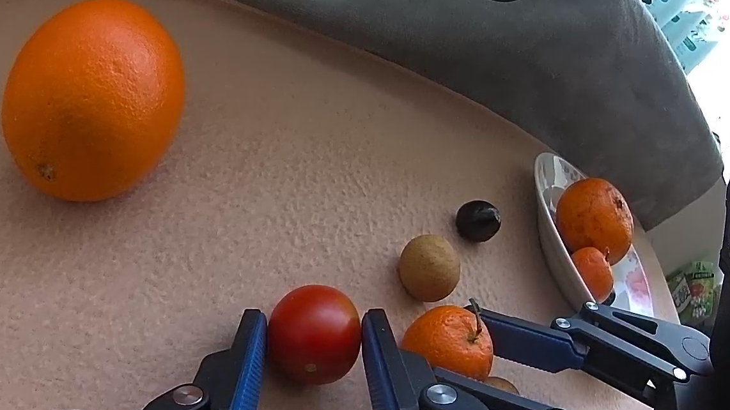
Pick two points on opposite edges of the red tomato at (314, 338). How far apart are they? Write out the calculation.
Physical size ~ 3.2 cm
Edge pixels: (313, 386), (316, 284)
Apparent size = sqrt((316 - 313)**2 + (386 - 284)**2) = 102 px
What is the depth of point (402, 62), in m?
0.25
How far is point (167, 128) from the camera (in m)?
0.12
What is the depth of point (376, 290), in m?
0.16
